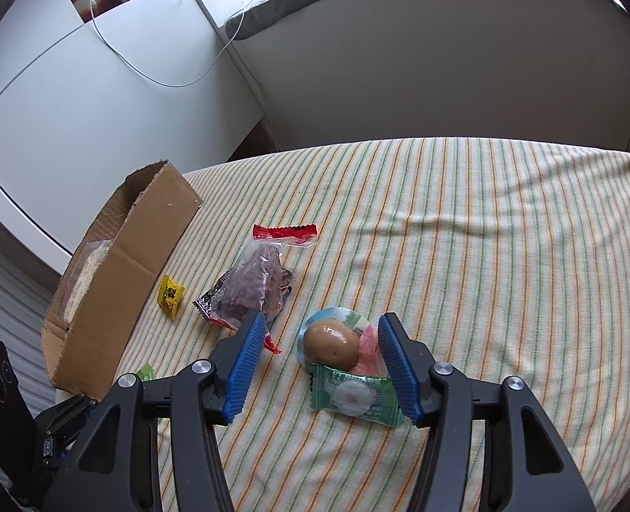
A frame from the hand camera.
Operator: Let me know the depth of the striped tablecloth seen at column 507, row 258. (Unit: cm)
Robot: 11.5 cm
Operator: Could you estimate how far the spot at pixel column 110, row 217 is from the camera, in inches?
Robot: 11.5 in
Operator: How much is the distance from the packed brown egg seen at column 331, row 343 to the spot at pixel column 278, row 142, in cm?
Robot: 80.3 cm
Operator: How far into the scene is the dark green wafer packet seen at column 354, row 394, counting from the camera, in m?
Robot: 0.105 m
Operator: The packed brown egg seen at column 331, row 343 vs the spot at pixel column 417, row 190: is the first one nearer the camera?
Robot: yes
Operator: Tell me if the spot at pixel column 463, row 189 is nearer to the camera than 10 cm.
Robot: no
